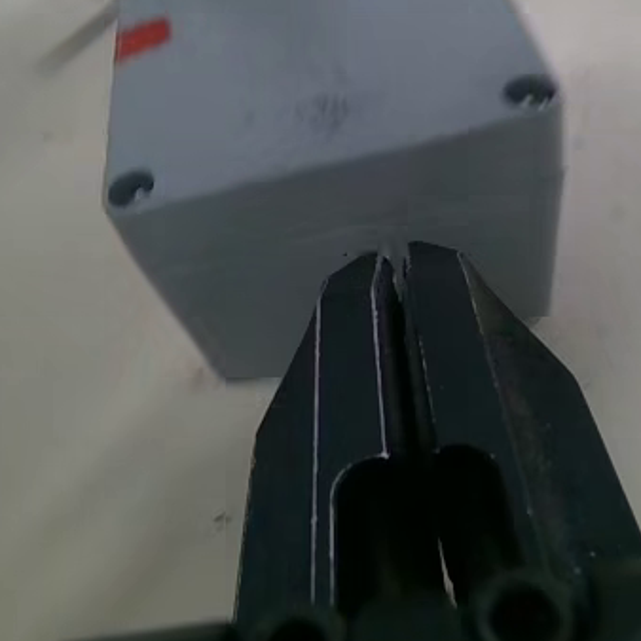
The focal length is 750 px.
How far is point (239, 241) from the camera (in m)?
0.10
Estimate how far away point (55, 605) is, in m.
0.12
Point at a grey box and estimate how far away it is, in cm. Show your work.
Position in the image: (336, 91)
Endpoints: (104, 184), (553, 81)
Size in the image = √((553 - 104)² + (184 - 81)²) = 461 px
Real size ≈ 6.2 cm
Distance from the camera = focal length · real size / size in the image = 750 · 6.2 / 461 = 10.1 cm
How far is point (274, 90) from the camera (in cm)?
10.7
